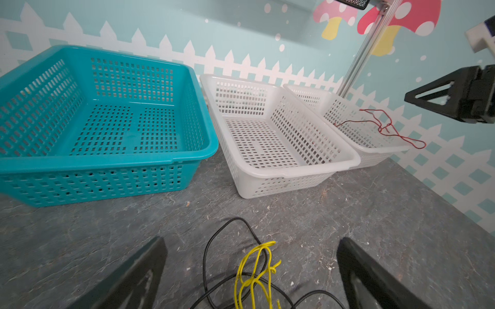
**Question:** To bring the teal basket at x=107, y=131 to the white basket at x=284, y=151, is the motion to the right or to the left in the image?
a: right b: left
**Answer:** a

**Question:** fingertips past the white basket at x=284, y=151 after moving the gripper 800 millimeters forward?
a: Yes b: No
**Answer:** a

